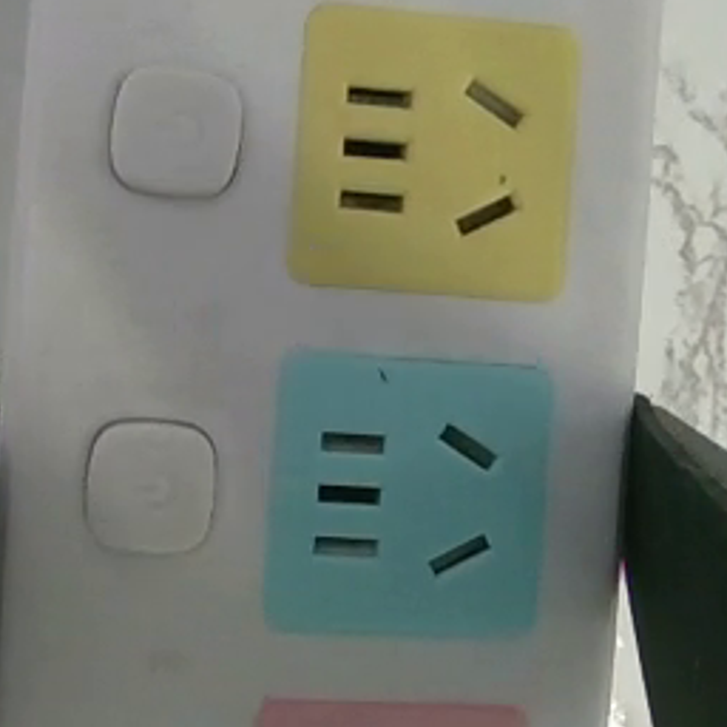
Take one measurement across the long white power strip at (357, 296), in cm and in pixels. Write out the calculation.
True size ~ 7.3 cm
Opposite edges: (11, 272), (637, 317)
Size in the image = sqrt((637 - 11)**2 + (317 - 272)**2) = 628 px
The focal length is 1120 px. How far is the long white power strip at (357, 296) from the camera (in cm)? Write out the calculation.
Depth = focal length * true size / size in the image = 1120 * 7.3 / 628 = 13.0 cm
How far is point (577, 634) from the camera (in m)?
0.134
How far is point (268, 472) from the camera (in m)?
0.129
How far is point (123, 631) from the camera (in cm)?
12.8
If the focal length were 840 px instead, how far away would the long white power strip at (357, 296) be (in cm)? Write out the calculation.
Depth = focal length * true size / size in the image = 840 * 7.3 / 628 = 9.8 cm
